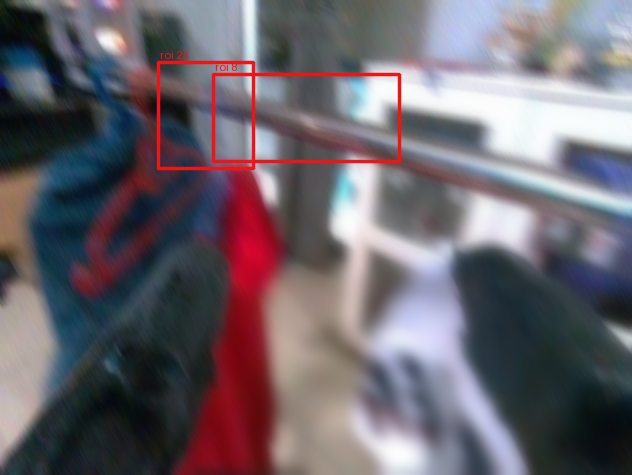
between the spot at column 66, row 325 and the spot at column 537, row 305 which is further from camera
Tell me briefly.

That would be the spot at column 66, row 325.

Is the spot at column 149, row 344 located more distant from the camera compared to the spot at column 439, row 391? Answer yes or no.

No.

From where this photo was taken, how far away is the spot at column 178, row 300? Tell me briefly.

Somewhere near 7.3 cm.

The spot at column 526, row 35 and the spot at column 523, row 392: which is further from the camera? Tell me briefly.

the spot at column 526, row 35

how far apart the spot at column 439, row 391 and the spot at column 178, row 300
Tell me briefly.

34.1 cm or so.

